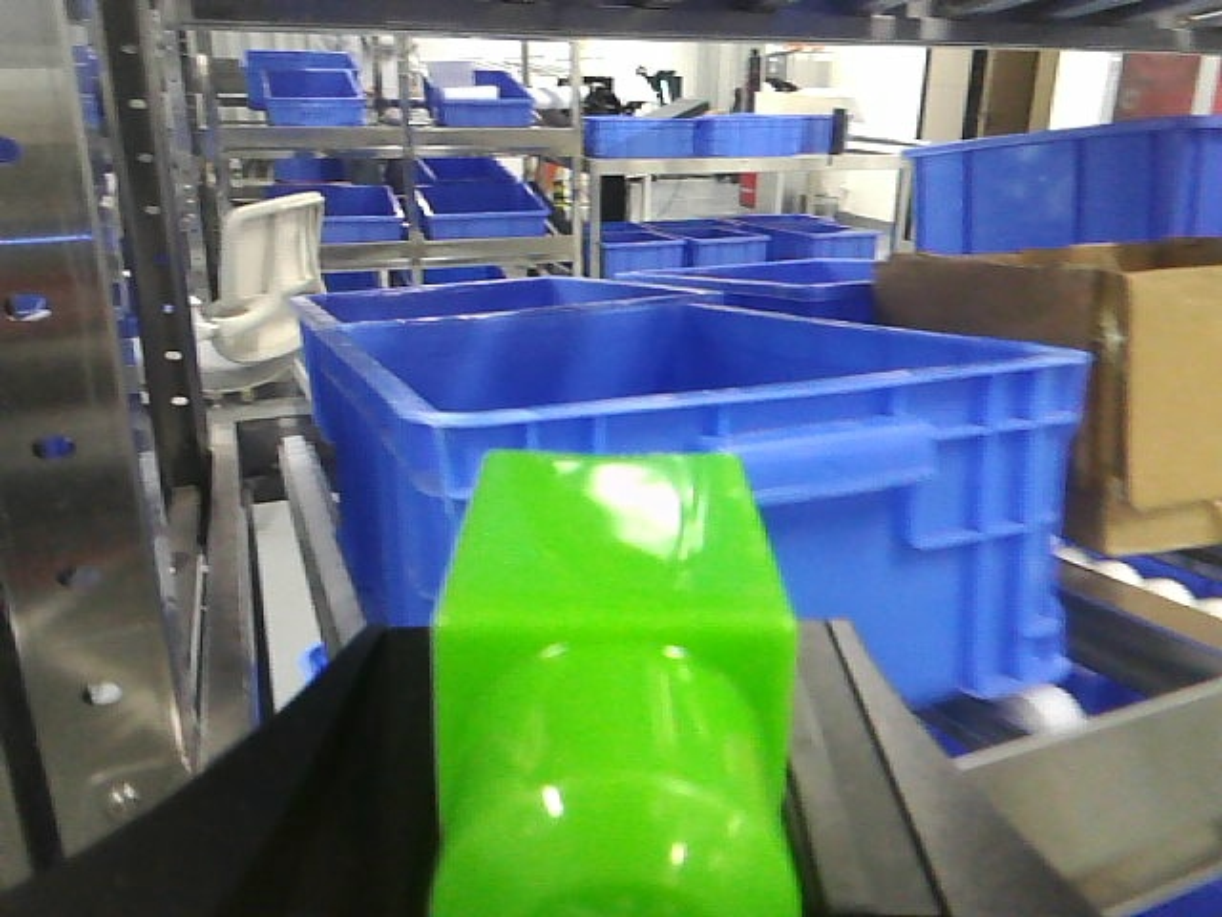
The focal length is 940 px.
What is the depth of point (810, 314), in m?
0.87
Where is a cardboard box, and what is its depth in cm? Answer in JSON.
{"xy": [1135, 304], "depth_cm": 58.2}
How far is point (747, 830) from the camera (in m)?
0.07
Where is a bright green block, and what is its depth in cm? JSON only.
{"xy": [617, 631], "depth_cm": 8.3}
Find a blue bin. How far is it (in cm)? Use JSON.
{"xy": [902, 453], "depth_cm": 42.0}
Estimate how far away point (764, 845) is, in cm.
7.4
